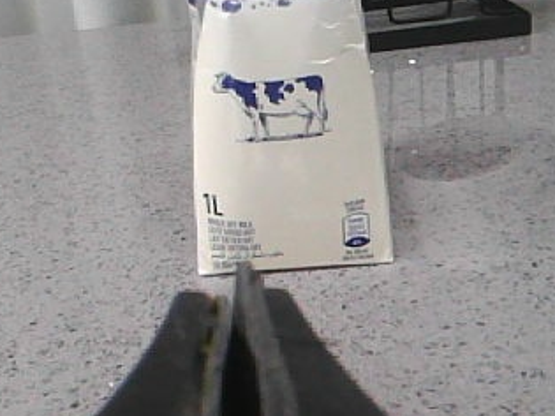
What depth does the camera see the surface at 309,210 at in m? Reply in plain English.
The distance from the camera to the surface at 309,210 is 0.316 meters.

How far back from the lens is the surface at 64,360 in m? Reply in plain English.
From the look of it, the surface at 64,360 is 0.291 meters from the camera.

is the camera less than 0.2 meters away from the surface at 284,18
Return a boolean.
False

